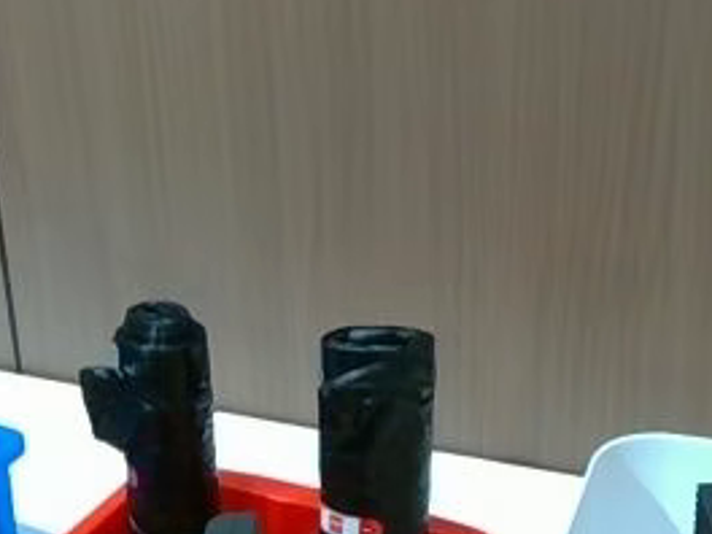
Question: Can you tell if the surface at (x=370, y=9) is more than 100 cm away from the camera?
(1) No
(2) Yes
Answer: 1

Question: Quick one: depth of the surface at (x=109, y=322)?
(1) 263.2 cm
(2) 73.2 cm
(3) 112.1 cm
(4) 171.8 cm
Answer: 2

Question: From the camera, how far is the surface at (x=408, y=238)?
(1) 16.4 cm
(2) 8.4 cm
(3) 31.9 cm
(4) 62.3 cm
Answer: 4

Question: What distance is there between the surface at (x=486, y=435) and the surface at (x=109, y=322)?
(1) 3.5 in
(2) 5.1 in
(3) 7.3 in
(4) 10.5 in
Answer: 4

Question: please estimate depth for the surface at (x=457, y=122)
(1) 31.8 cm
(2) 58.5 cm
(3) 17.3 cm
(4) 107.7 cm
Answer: 2

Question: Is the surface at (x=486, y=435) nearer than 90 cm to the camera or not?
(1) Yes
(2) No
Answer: 1

